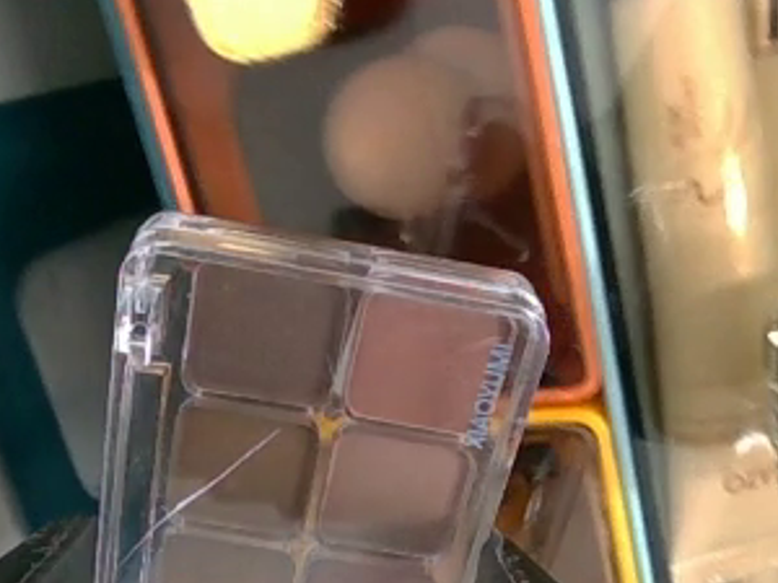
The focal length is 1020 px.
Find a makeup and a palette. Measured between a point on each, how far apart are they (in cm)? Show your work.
Makeup: at (680, 37), depth: about 14.5 cm
Palette: at (317, 402), depth: about 12.8 cm
Offset across the image: about 7.4 cm
Depth offset = 14.5 - 12.8 = 1.7 cm
Straight-line distance = sqrt(offset across the image^2 + depth offset^2) = sqrt(7.4^2 + 1.7^2) = 7.6 cm
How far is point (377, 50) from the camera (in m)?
0.161
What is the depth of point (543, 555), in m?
0.187
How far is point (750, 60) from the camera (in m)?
0.150
